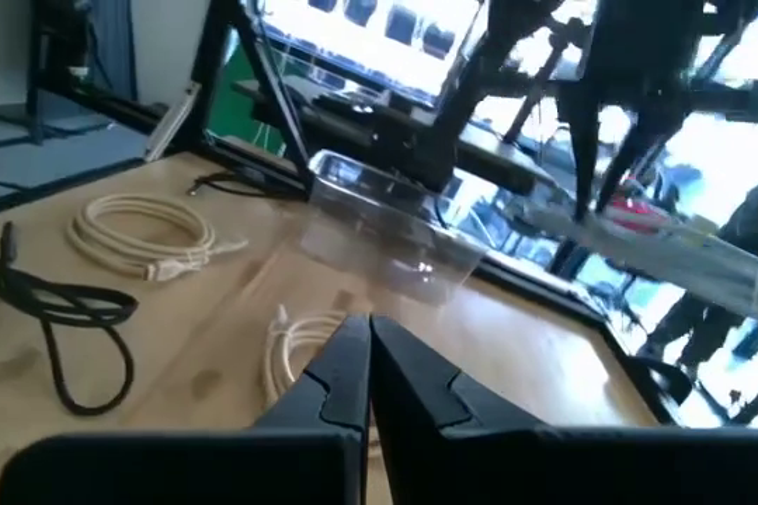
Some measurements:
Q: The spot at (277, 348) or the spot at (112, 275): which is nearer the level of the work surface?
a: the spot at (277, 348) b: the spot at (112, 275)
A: b: the spot at (112, 275)
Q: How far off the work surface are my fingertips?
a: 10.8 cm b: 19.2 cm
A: b: 19.2 cm
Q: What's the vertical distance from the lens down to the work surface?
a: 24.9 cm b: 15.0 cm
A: a: 24.9 cm
